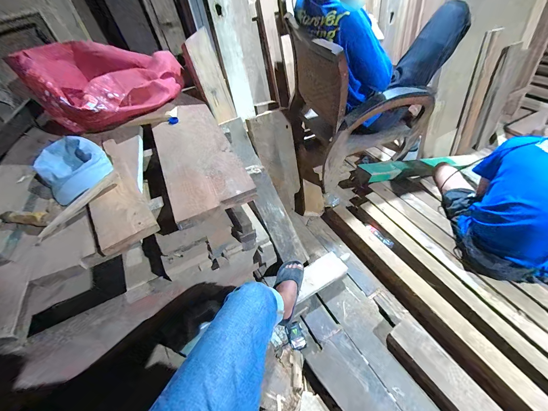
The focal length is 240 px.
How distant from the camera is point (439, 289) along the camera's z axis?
1.052 meters

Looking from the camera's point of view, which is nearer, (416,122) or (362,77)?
(362,77)

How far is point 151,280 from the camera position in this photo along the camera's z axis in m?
0.708

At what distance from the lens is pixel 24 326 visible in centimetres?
60.1

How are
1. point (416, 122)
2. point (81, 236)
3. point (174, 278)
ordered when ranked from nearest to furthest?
point (81, 236), point (174, 278), point (416, 122)

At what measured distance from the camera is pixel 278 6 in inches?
54.58

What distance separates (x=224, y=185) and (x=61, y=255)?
40.3cm

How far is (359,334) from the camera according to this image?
3.319 ft

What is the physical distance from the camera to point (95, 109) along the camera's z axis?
2.376 feet

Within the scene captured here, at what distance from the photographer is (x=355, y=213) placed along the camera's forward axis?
1.317 m

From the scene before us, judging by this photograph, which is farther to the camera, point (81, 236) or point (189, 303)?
point (189, 303)

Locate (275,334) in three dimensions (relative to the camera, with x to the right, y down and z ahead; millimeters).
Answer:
(8, 545, 1020)

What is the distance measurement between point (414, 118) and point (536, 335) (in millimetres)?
996

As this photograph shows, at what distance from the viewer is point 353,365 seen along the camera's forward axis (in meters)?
0.921

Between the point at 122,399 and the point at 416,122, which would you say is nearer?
the point at 122,399

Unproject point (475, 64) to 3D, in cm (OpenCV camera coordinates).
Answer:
(107.9, -75.3, 128.8)

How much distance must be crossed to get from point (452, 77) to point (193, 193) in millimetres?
1498

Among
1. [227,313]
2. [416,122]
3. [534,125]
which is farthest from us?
[534,125]

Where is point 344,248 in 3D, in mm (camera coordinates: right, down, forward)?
(365, 223, 1239)

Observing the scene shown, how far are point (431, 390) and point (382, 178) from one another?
0.936m

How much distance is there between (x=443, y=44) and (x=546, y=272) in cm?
95.6

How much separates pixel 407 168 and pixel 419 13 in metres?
0.980

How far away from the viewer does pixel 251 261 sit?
0.855 metres
